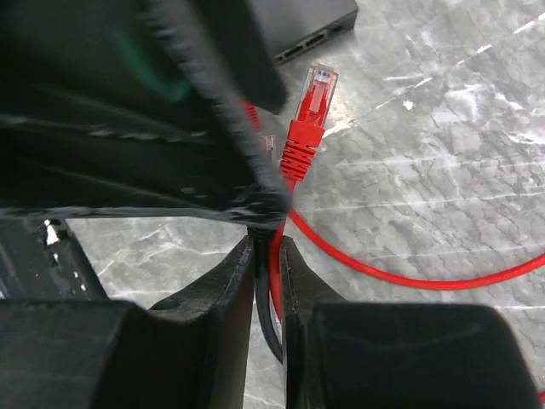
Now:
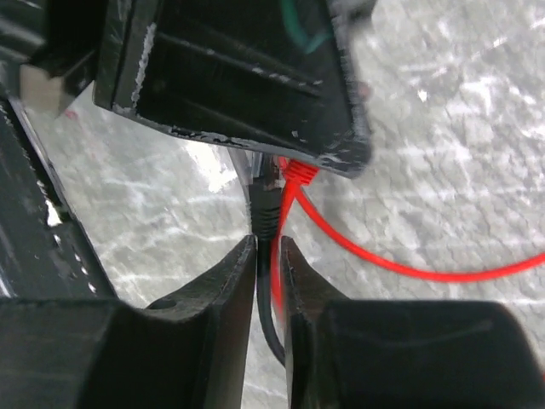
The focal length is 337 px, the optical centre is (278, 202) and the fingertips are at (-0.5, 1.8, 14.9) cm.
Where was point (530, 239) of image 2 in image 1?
[521, 244]
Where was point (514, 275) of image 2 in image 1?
[507, 282]
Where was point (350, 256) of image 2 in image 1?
[342, 267]
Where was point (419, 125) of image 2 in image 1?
[405, 134]
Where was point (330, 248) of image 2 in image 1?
[322, 259]
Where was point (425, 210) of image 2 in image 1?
[415, 218]
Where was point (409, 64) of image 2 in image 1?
[393, 74]
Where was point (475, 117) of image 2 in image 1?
[462, 124]
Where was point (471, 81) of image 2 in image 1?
[456, 89]
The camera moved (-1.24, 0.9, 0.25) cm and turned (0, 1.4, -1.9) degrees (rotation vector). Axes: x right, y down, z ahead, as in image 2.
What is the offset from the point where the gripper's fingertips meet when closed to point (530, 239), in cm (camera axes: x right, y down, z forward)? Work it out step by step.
Same point in image 1: (521, 244)
Lens distortion: small
Corrected for the turn = (521, 244) rotated by (0, -1.4, 1.9) degrees = (507, 251)
Parallax in x = 507 - 530 = -23 px
Pixels from centre = 507 - 278 = 229 px
Depth = (focal length · move right - pixels from centre · move ahead) / parallax = (337 · (-1.24) - 229 · 0.25) / (-23) = (-417.88 - 57.25) / (-23) = -475.13 / (-23) = 20.7 cm
Right of the camera ≈ 15.7 cm
Down from the camera ≈ 2.3 cm
Offset = (right, down, depth) - fingertips = (15.7, 2.3, 20.7) - (-0.5, 1.8, 14.9) = (16.2, 0.5, 5.8) cm
Between the fingers? no
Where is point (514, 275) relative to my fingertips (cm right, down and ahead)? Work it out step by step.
Same point in image 1: (507, 282)
Lens distortion: small
Corrected for the turn = (507, 282) rotated by (0, -1.4, 1.9) degrees = (492, 288)
Parallax in x = 492 - 514 = -22 px
Pixels from centre = 492 - 278 = 214 px
Depth = (focal length · move right - pixels from centre · move ahead) / parallax = (337 · (-1.24) - 214 · 0.25) / (-22) = (-417.88 - 53.5) / (-22) = -471.38 / (-22) = 21.4 cm
Right of the camera ≈ 15.2 cm
Down from the camera ≈ 4.7 cm
Offset = (right, down, depth) - fingertips = (15.2, 4.7, 21.4) - (-0.5, 1.8, 14.9) = (15.7, 2.9, 6.5) cm
Between the fingers? no
